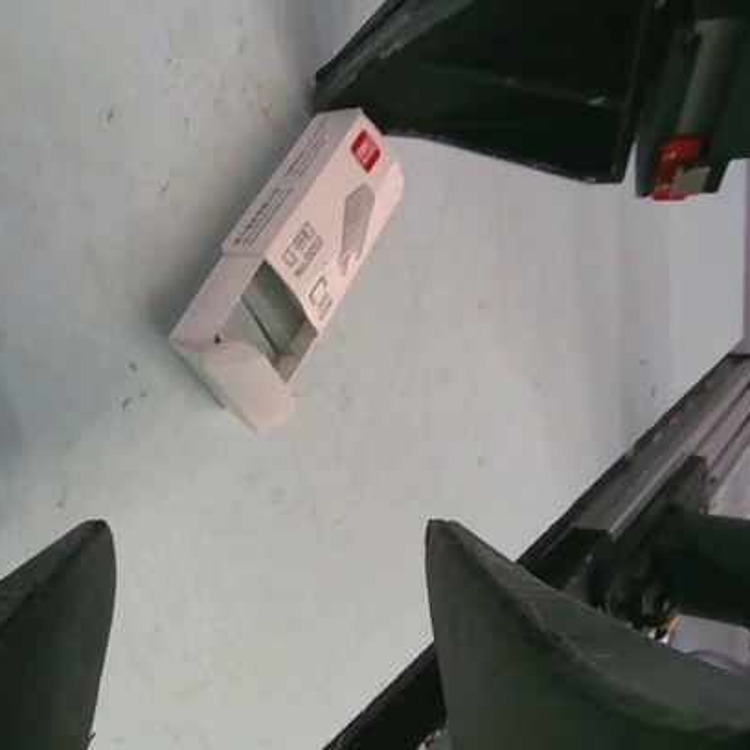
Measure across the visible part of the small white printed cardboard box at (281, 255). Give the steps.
Real size ≈ 3.3 cm
Edges: (233, 227), (344, 291)
Size in pixels = sqrt((344 - 233)^2 + (291 - 227)^2) = 128 px
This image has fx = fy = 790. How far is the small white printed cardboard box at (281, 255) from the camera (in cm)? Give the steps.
Depth = focal length * real size / size in pixels = 790 * 3.3 / 128 = 20.4 cm
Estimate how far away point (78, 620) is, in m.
0.12
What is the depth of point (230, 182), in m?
0.20
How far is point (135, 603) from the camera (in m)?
0.18
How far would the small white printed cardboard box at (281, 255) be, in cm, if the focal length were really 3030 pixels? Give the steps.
Depth = focal length * real size / size in pixels = 3030 * 3.3 / 128 = 78.1 cm
